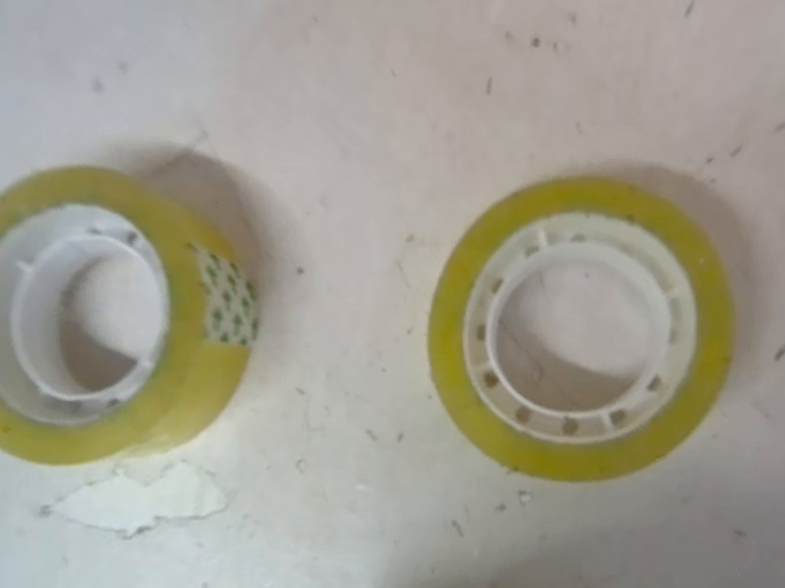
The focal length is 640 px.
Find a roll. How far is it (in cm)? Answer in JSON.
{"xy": [97, 328], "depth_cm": 12.5}
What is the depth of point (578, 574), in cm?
11.5
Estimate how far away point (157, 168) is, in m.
0.127
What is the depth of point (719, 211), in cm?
11.6
